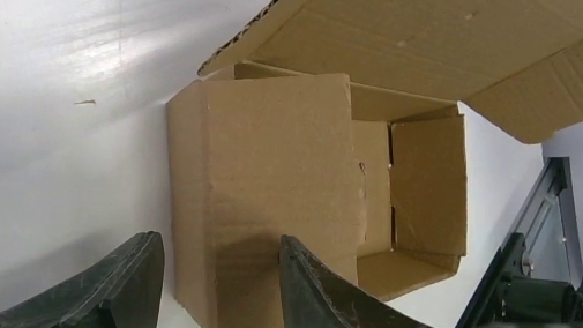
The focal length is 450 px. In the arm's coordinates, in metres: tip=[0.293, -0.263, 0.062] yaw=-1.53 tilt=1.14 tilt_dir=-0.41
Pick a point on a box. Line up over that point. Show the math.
Box: pixel (440, 8)
Where the gripper would land: (200, 239)
Offset right in the picture ≈ 0.063 m
Offset up in the picture ≈ 0.083 m
Picture right, in the arm's axes = (cos(yaw), sin(yaw)) = (cos(-1.53), sin(-1.53)) = (0.041, -0.999)
Picture up, in the arm's axes = (-sin(yaw), cos(yaw)) = (0.999, 0.041)
Move = offset right × picture right + offset up × picture up = 0.063 × (0.041, -0.999) + 0.083 × (0.999, 0.041) = (0.086, -0.060) m
Goal = tip + move = (0.293, -0.263) + (0.086, -0.060) = (0.379, -0.323) m
Length of the move = √(0.086² + (-0.060)²) = 0.105 m
Lined up to begin with (within 0.02 m)? 0.105 ≥ 0.02, so no
